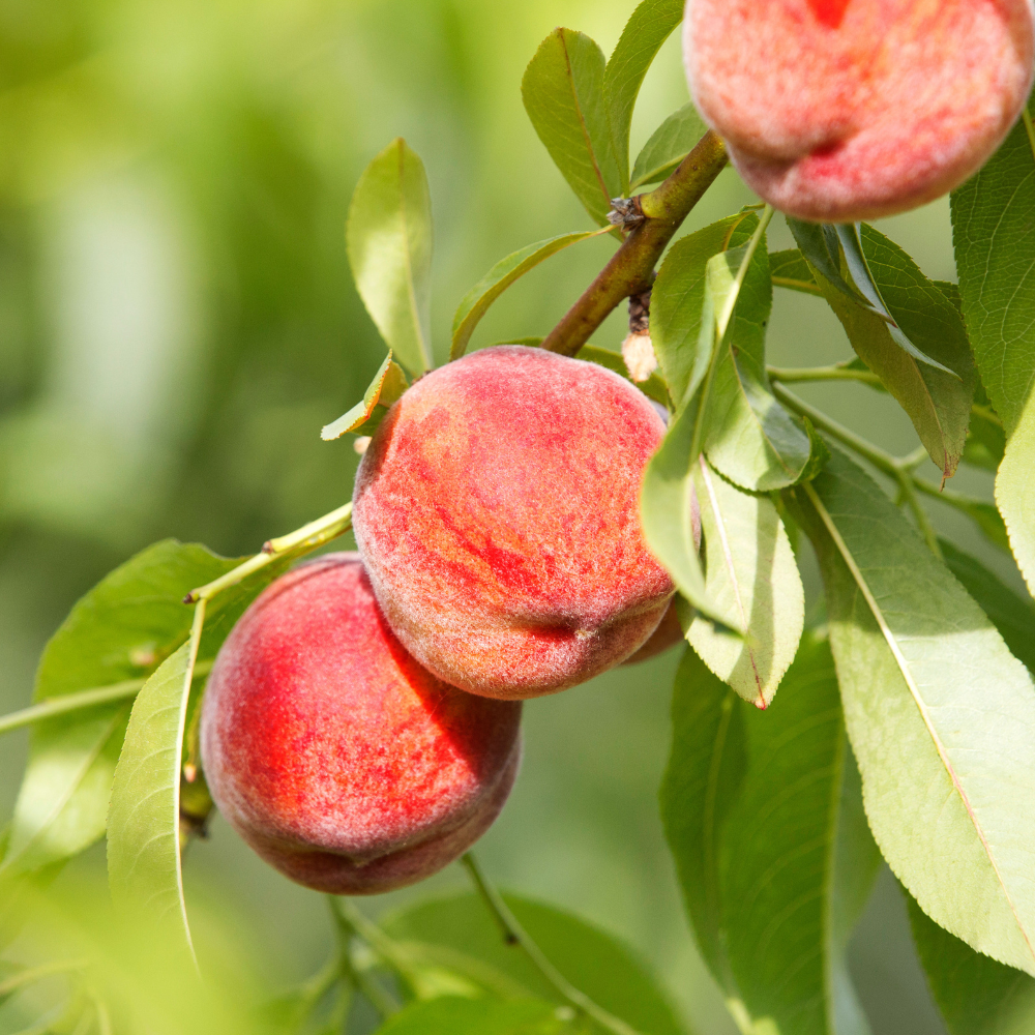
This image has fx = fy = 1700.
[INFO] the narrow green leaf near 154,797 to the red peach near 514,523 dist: 9.0 cm
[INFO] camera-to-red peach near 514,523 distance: 32.5 cm
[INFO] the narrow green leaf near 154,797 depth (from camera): 33.5 cm
